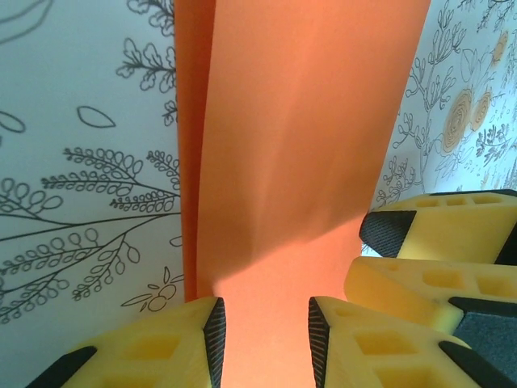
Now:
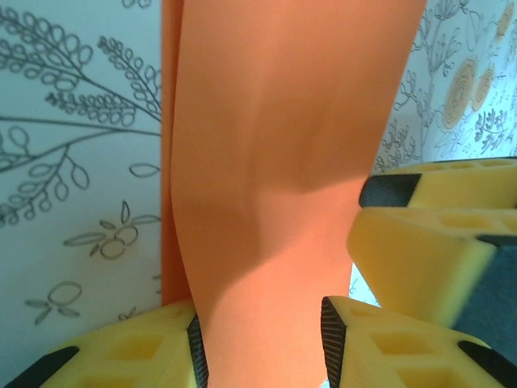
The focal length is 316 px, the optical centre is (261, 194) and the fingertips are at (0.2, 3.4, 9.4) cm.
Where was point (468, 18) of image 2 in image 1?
[462, 55]
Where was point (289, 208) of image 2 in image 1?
[296, 257]
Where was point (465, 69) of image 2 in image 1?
[462, 98]
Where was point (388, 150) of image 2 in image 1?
[390, 183]
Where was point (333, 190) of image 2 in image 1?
[334, 232]
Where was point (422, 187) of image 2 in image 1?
[416, 224]
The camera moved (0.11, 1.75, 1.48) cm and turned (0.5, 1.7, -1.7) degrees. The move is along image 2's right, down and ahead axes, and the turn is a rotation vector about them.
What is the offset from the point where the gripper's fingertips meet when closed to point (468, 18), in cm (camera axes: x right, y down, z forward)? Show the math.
Same point in image 1: (462, 55)
Lens distortion: small
Without the rotation = (462, 55) rotated by (-0.5, -1.7, 1.7) degrees = (452, 67)
Disparity in y = 67 - 18 = 49 px
Pixels from centre = 67 - 194 = -127 px
Depth = (focal length * move down - pixels from centre * move ahead) / disparity = (316 * 1.75 - (-127) * 1.48) / 49 = (553 - (-187.96)) / 49 = 740.96 / 49 = 15.1 cm
Right of the camera: about 10.1 cm
Down from the camera: about -8.5 cm
Offset = (right, down, depth) - fingertips = (10.1, -8.5, 15.1) - (0.2, 3.4, 9.4) = (9.9, -11.9, 5.7) cm
If I closed now, would that point be between the fingertips? no
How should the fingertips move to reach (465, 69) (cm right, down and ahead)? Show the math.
Same point in image 1: (462, 98)
Lens distortion: small
Without the rotation = (462, 98) rotated by (-0.5, -1.7, 1.7) degrees = (451, 108)
Disparity in y = 108 - 69 = 39 px
Pixels from centre = 108 - 194 = -86 px
Depth = (focal length * move down - pixels from centre * move ahead) / disparity = (316 * 1.75 - (-86) * 1.48) / 39 = (553 - (-127.28)) / 39 = 680.28 / 39 = 17.4 cm
Right of the camera: about 11.4 cm
Down from the camera: about -7.0 cm
Offset = (right, down, depth) - fingertips = (11.4, -7.0, 17.4) - (0.2, 3.4, 9.4) = (11.2, -10.4, 8.0) cm
If I closed now, would that point be between the fingertips? no
